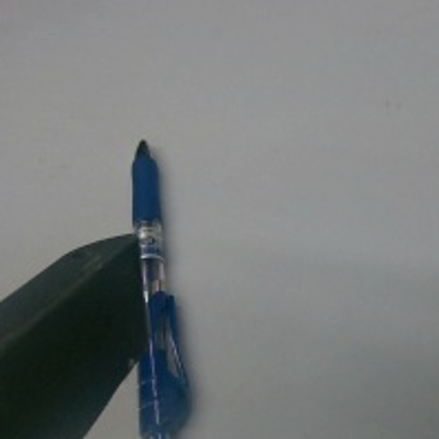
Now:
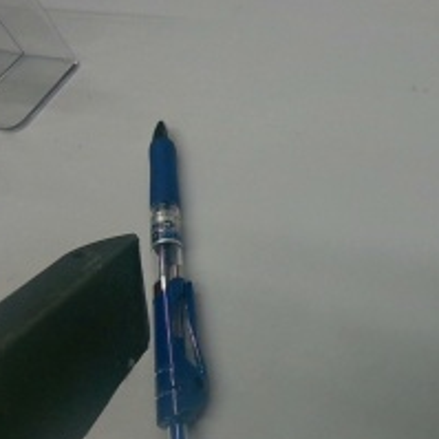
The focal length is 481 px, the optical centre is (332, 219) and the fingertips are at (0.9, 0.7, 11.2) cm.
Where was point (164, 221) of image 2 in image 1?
[146, 237]
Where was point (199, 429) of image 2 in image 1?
[181, 438]
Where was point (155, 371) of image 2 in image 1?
[138, 383]
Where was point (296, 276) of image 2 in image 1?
[277, 289]
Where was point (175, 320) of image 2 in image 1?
[157, 333]
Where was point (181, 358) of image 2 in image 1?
[164, 370]
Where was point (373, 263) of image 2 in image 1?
[354, 274]
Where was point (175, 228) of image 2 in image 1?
[157, 244]
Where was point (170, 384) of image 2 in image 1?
[153, 395]
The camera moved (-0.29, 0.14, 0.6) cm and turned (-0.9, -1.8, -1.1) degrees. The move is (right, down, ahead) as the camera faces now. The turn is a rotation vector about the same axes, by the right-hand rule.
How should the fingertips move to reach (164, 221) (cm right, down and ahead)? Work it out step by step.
Same point in image 1: (146, 237)
Lens distortion: small
Corrected for the turn = (146, 237) rotated by (0.9, 1.8, 1.1) degrees = (163, 226)
Parallax in y = 226 - 221 = 5 px, too small to triangulate
Estimated depth ≈ 18.6 cm
Right of the camera = (x - centre x) * depth / focal length = (164 - 332) * 18.6 / 481 = -6.5 cm
Down from the camera = (y - centre y) * depth / focal length = (221 - 219) * 18.6 / 481 = 0.1 cm
From the fingertips = (right, down, depth) - fingertips = (-6.5, 0.1, 18.6) - (0.9, 0.7, 11.2) = (-7.4, -0.6, 7.4) cm
Between the fingers? no
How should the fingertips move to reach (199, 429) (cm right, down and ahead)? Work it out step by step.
Same point in image 1: (181, 438)
Lens distortion: small
Corrected for the turn = (181, 438) rotated by (0.9, 1.8, 1.1) degrees = (194, 424)
Parallax in x = 194 - 199 = -5 px, too small to triangulate
Estimated depth ≈ 14.9 cm
Right of the camera = (x - centre x) * depth / focal length = (199 - 332) * 14.9 / 481 = -4.1 cm
Down from the camera = (y - centre y) * depth / focal length = (429 - 219) * 14.9 / 481 = 6.5 cm
From the fingertips = (right, down, depth) - fingertips = (-4.1, 6.5, 14.9) - (0.9, 0.7, 11.2) = (-5.0, 5.8, 3.7) cm
Between the fingers? no
